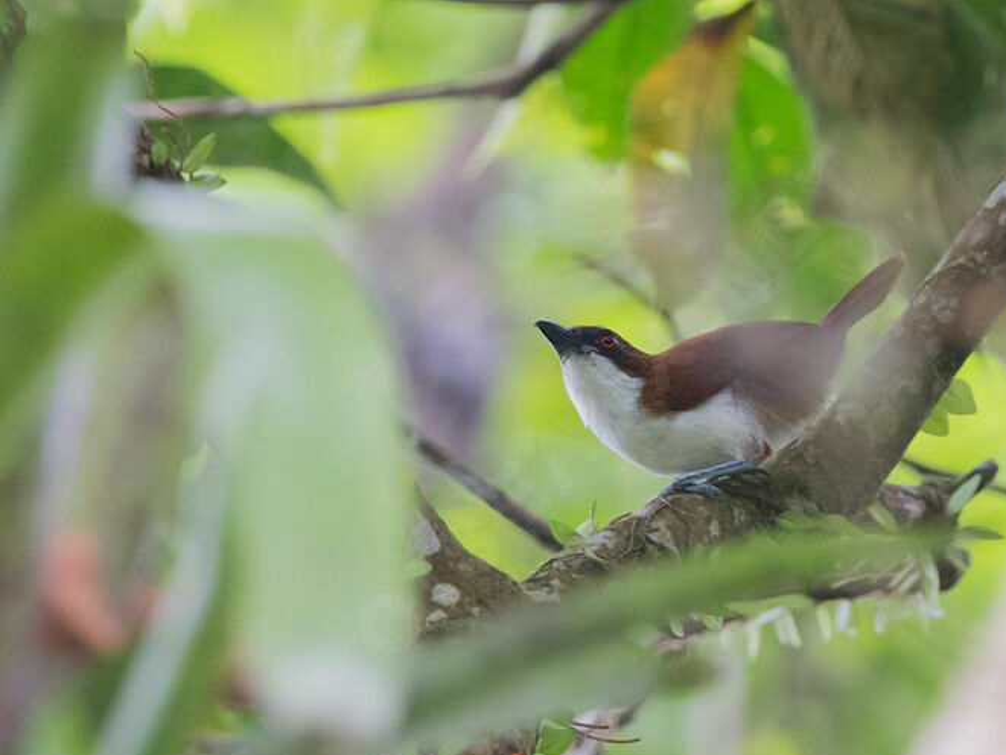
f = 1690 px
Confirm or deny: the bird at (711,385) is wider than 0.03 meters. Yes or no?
Yes.

